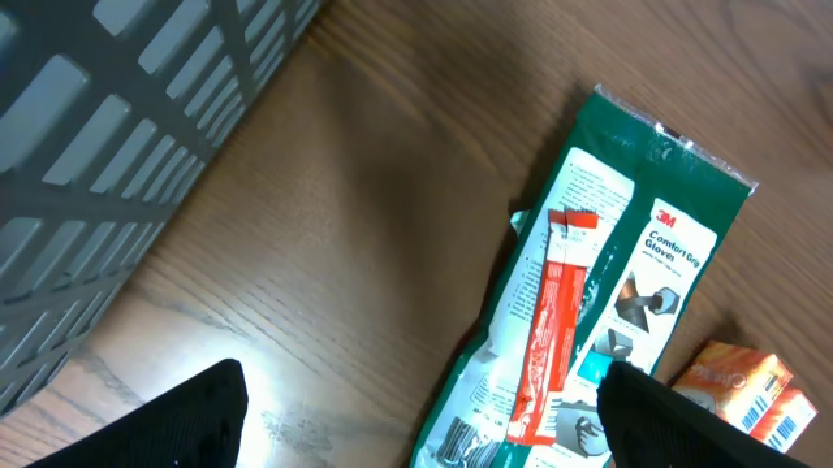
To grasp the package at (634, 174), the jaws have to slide right.
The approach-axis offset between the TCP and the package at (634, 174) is 0.194 meters.
